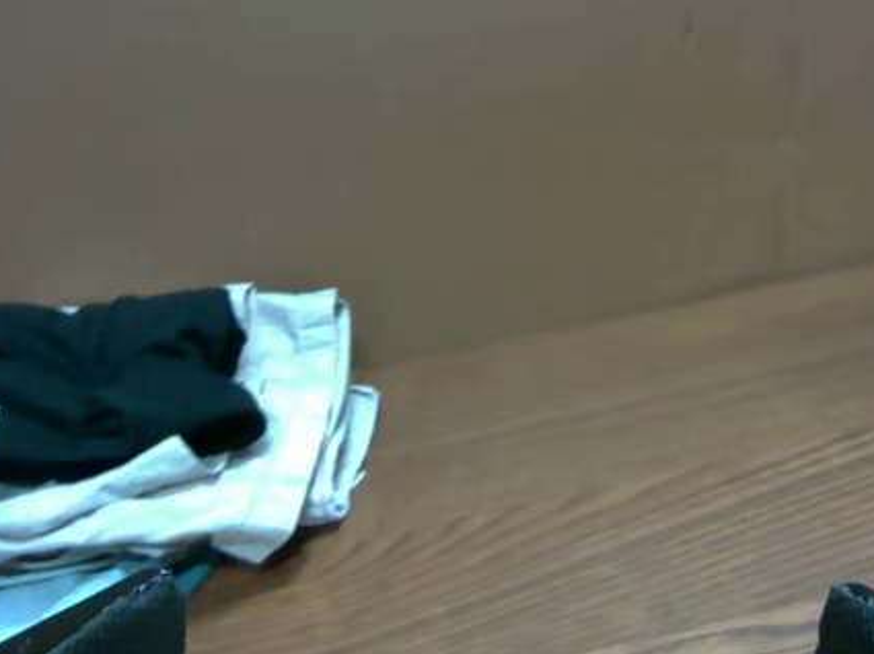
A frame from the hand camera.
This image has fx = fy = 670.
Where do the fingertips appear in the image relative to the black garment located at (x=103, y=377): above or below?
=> Below.
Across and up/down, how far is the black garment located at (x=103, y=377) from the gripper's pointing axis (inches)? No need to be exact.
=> Left: 10 inches / down: 4 inches.
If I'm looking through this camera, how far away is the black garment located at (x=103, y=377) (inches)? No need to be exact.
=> 16 inches.
